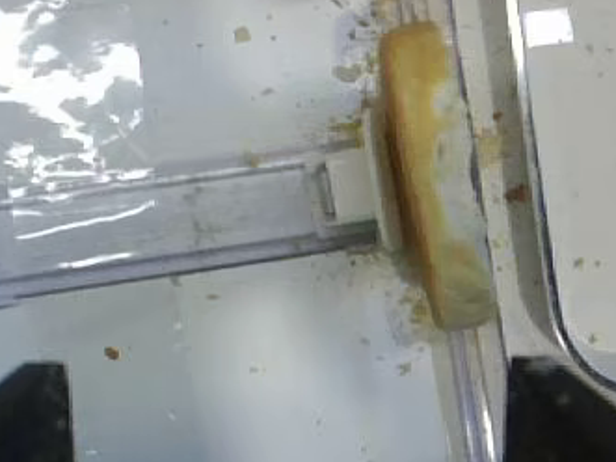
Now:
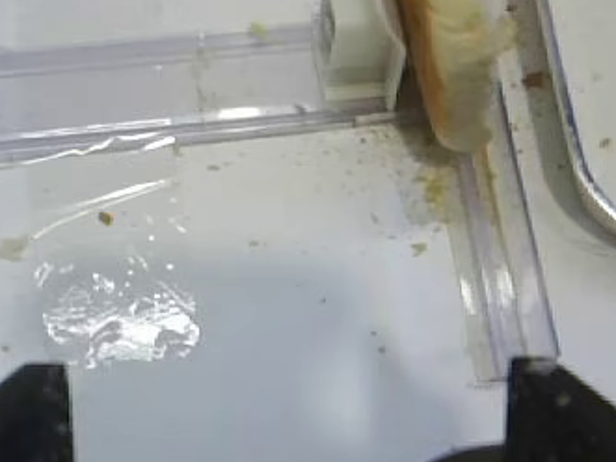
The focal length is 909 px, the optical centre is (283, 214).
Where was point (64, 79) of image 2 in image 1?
[58, 210]
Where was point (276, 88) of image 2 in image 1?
[270, 215]
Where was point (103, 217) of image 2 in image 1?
[109, 352]
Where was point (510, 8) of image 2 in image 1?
[499, 116]
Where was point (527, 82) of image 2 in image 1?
[509, 197]
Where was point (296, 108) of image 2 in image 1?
[289, 235]
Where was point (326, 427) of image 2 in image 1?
out of view
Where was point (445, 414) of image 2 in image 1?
out of view
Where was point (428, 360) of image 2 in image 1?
out of view
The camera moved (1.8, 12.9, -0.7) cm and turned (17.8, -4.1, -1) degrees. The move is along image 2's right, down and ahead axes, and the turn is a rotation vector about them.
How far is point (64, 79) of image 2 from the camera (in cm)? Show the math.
Match in image 1: (58, 210)
Lens distortion: small
Corrected for the turn = (58, 210) rotated by (-17.8, 4.1, 1) degrees = (115, 496)
Parallax in y = 496 − 79 = 417 px
Pixels from centre = 496 − 214 = 282 px
Depth = (focal length × move down − pixels from centre × move ahead) / parallax = (909 × 12.9 − 282 × (-0.7)) / 417 = (11726.1 − (-197.4)) / 417 = 11923.5 / 417 = 28.6 cm
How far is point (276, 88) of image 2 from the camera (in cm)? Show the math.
Match in image 1: (270, 215)
Lens distortion: small
Corrected for the turn = (270, 215) rotated by (-17.8, 4.1, 1) degrees = (334, 508)
Parallax in y = 508 − 88 = 420 px
Pixels from centre = 508 − 214 = 294 px
Depth = (focal length × move down − pixels from centre × move ahead) / parallax = (909 × 12.9 − 294 × (-0.7)) / 420 = (11726.1 − (-205.8)) / 420 = 11931.9 / 420 = 28.4 cm
